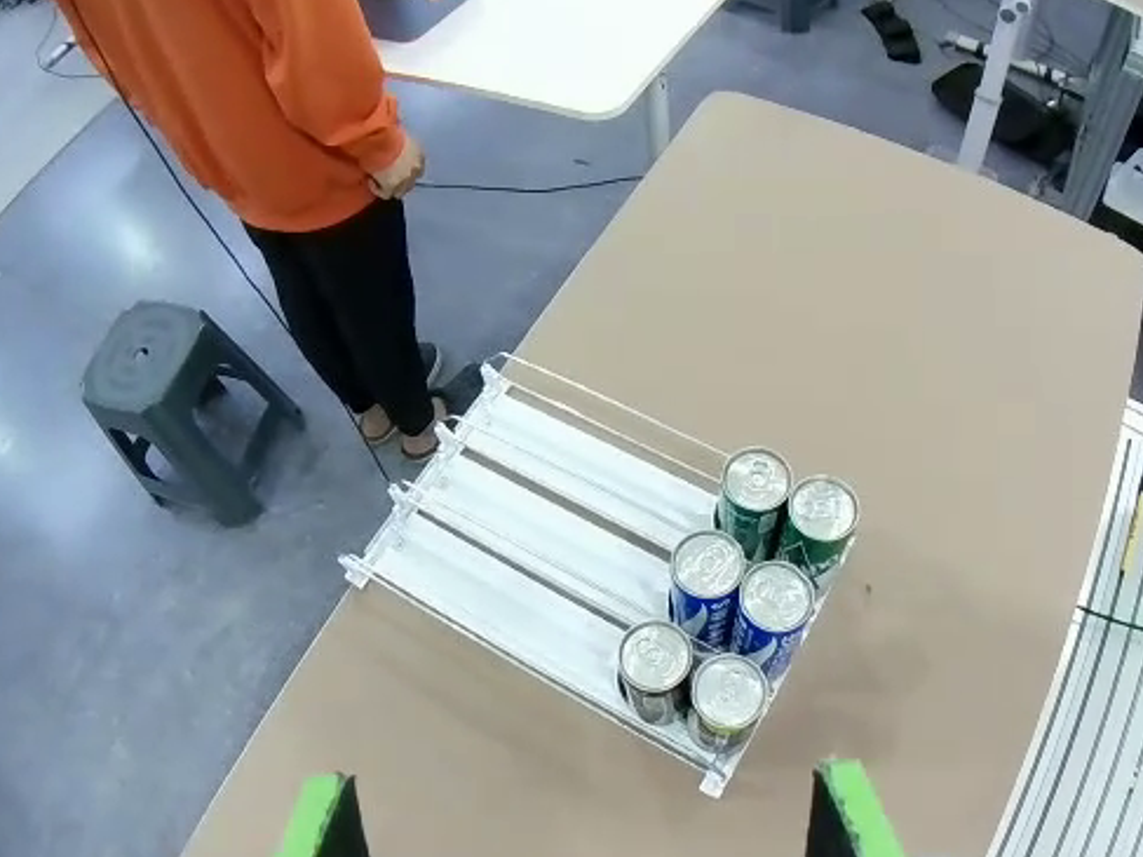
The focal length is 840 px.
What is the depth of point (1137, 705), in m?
0.754
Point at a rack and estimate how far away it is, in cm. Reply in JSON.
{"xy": [533, 531], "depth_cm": 74.8}
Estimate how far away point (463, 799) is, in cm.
65.9
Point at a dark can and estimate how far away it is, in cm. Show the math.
Location: (759, 477)
Edge pixels: (722, 496), (782, 510)
Size in the image = √((782 - 722)² + (510 - 496)²) = 62 px
True size ≈ 4.4 cm
Depth = focal length × true size / size in the image = 840 × 4.4 / 62 = 59.6 cm
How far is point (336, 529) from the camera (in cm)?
180.9
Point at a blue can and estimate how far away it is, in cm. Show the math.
Location: (775, 613)
Edge pixels: (737, 608), (806, 631)
Size in the image = √((806 - 737)² + (631 - 608)²) = 73 px
True size ≈ 5.0 cm
Depth = focal length × true size / size in the image = 840 × 5.0 / 73 = 57.5 cm
